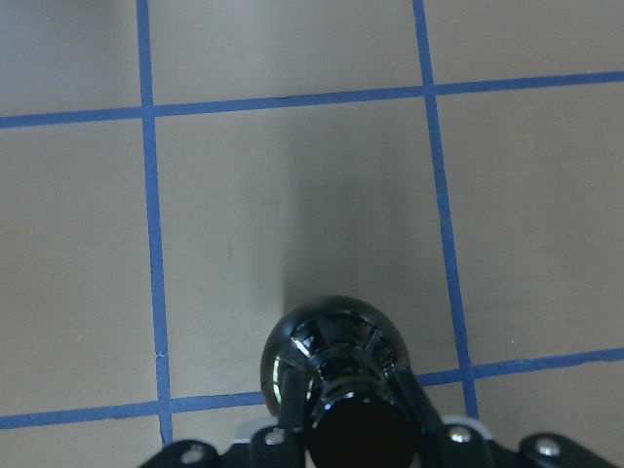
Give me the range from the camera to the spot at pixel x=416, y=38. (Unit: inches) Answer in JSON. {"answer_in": 15.7}
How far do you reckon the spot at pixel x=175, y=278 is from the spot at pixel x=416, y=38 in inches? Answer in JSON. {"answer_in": 11.5}
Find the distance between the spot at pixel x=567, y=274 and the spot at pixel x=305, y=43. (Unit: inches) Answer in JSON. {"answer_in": 11.8}
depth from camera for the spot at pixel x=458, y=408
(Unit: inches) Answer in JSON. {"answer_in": 14.4}
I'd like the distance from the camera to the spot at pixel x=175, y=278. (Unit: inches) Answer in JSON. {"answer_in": 14.3}
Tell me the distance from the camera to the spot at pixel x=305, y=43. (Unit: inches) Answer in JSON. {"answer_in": 15.4}
